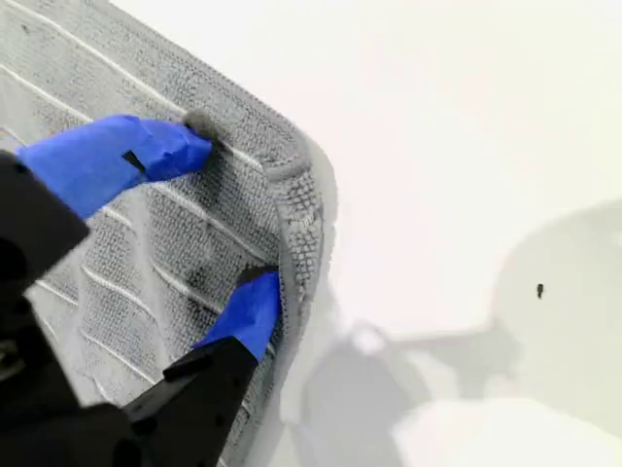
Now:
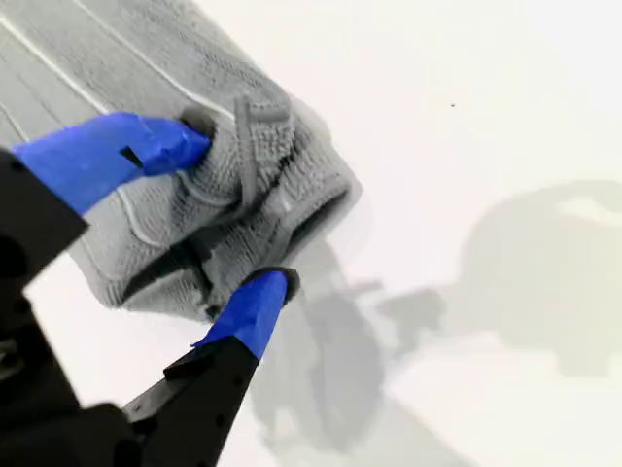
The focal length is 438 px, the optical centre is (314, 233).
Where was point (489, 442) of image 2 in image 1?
out of view
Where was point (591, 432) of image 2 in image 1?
out of view
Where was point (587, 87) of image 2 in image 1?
out of view
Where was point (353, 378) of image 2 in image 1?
out of view
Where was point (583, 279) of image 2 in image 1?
out of view
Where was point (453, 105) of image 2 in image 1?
out of view
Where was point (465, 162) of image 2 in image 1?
out of view
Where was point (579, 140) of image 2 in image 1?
out of view
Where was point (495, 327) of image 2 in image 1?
out of view
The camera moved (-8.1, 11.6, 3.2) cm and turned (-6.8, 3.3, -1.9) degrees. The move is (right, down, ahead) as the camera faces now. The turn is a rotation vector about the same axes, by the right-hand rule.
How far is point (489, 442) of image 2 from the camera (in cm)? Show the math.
Same point in image 1: out of view, so can't triangulate
Depth by eye ≈ 16.1 cm
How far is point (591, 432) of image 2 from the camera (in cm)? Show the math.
Same point in image 1: out of view, so can't triangulate
Depth by eye ≈ 14.4 cm
